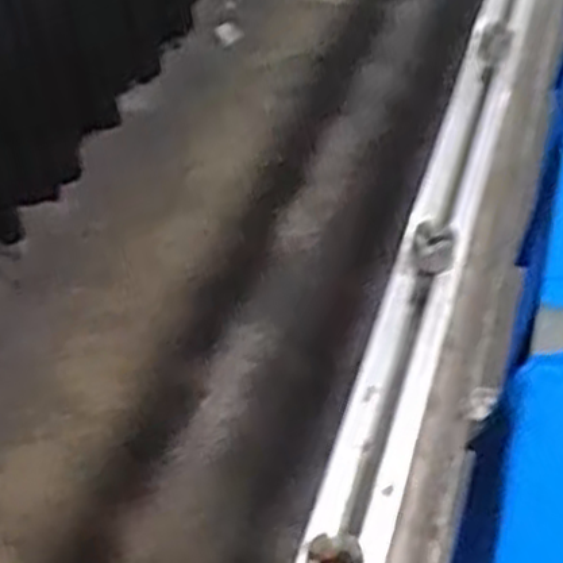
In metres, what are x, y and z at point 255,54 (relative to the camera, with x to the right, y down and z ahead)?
(-0.055, -0.485, 2.382)

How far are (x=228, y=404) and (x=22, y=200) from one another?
457 millimetres

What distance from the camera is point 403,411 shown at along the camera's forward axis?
2.360 ft

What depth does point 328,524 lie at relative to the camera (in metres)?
0.625

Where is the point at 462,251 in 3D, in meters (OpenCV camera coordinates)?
(0.144, -0.022, 0.842)

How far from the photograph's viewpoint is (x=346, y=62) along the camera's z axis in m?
2.337

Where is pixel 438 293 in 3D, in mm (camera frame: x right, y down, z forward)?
(121, 10, 814)

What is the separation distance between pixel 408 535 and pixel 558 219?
370mm

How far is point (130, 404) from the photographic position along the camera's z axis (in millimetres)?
1781

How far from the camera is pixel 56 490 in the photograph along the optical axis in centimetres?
167.7

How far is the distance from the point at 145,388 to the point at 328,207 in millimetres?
624

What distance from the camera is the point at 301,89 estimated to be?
2.306m

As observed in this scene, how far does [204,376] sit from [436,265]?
1.026 m

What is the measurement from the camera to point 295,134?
244.4 cm

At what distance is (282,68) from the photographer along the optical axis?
7.385 feet

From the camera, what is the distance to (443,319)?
2.622 feet
